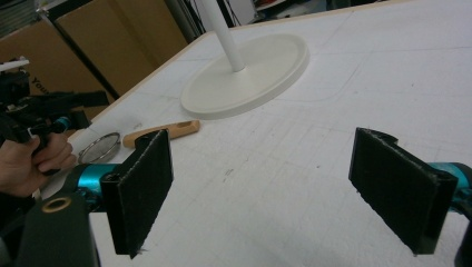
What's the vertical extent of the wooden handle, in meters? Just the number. 0.019
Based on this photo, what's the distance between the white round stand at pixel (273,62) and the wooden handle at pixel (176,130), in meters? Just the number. 0.165
